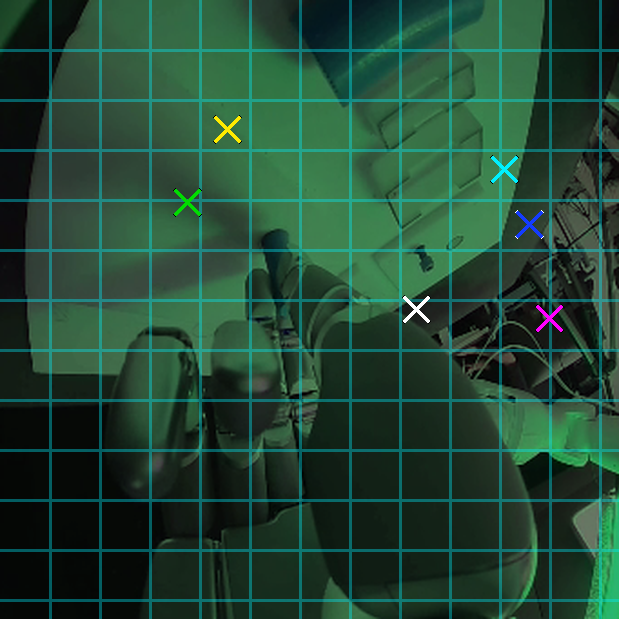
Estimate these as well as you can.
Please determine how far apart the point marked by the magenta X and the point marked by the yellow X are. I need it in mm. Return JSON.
{"value_mm": 1761}
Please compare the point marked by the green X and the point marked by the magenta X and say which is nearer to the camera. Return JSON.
{"value": "point marked by the green X"}
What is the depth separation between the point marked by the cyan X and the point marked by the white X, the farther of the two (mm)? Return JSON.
{"value_mm": 238}
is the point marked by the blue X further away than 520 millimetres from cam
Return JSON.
{"value": false}
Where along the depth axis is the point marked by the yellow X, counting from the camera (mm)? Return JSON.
{"value_mm": 98}
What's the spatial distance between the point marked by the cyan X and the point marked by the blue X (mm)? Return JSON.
{"value_mm": 200}
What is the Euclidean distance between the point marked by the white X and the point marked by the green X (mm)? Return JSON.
{"value_mm": 384}
